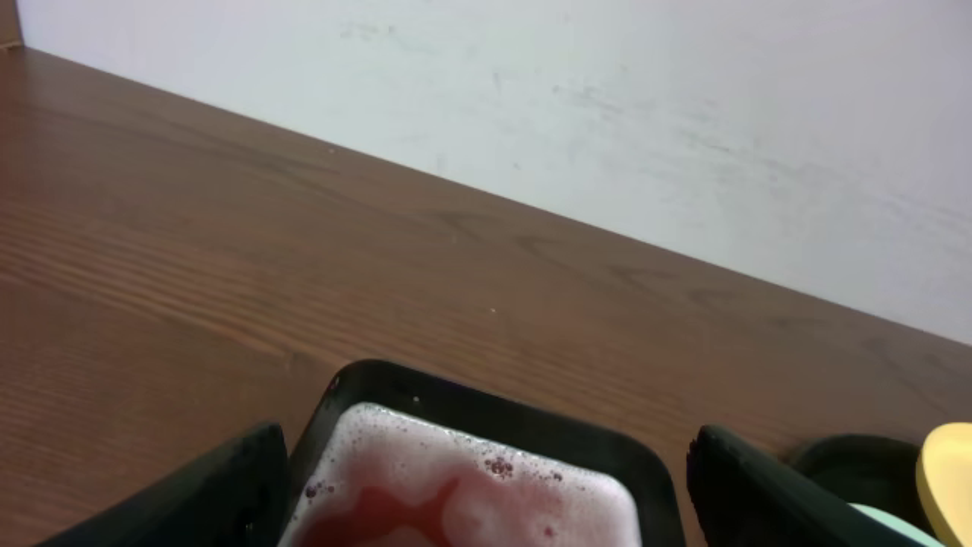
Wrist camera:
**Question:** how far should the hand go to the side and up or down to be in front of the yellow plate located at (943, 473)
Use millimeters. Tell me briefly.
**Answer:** Approximately 325 mm to the right and 208 mm down.

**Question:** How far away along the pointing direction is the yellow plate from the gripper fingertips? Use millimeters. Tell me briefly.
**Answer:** About 181 mm.

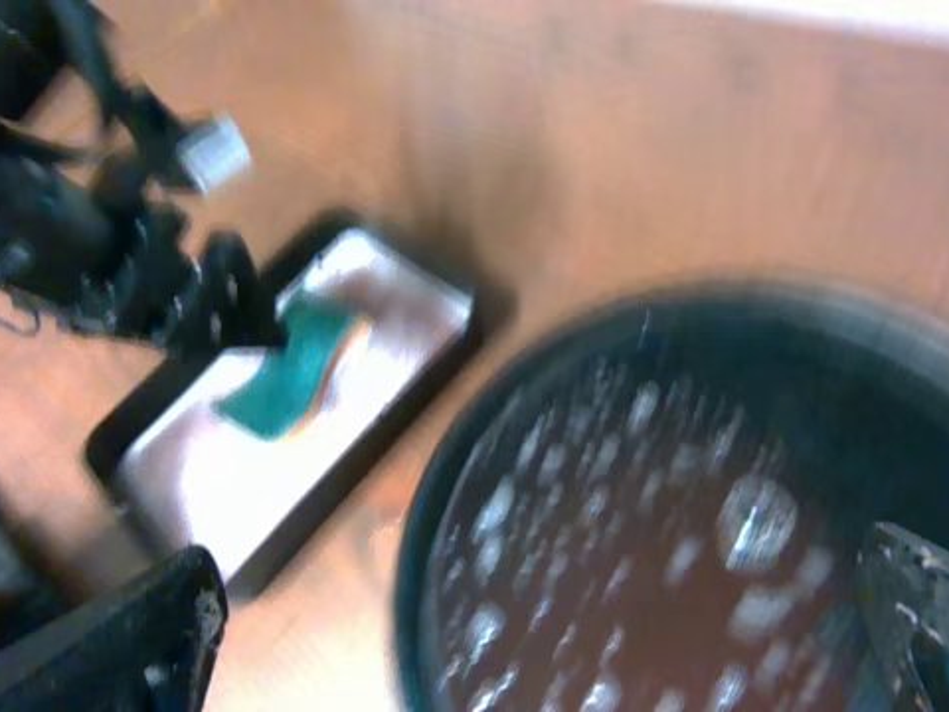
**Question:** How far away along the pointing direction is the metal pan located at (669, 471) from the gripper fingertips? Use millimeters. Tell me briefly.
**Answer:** About 236 mm.

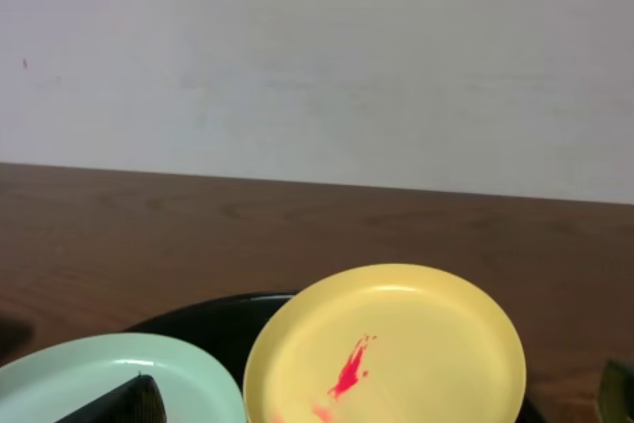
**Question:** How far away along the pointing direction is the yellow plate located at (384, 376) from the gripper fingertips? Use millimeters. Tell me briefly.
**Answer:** About 165 mm.

